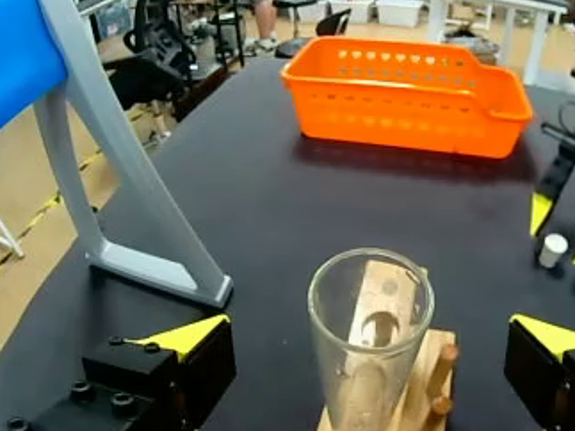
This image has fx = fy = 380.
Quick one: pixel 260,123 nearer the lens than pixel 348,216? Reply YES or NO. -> NO
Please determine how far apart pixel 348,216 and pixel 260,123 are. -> Approximately 21.5 centimetres
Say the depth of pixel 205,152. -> Approximately 47.7 centimetres
